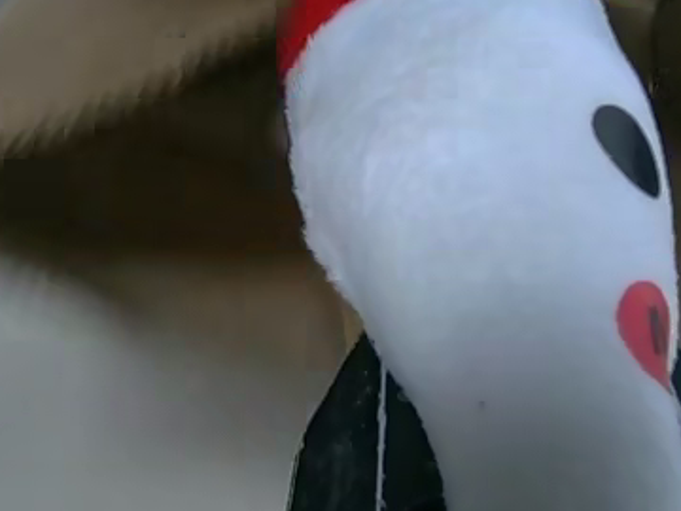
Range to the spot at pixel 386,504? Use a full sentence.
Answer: Judging by eye, the spot at pixel 386,504 is 6.1 cm from the camera.
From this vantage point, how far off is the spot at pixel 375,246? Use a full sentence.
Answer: The spot at pixel 375,246 lies at roughly 6.0 cm from the camera.
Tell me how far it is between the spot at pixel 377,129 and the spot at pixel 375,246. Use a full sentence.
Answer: The vector from the spot at pixel 377,129 to the spot at pixel 375,246 has a length of 1.0 cm.
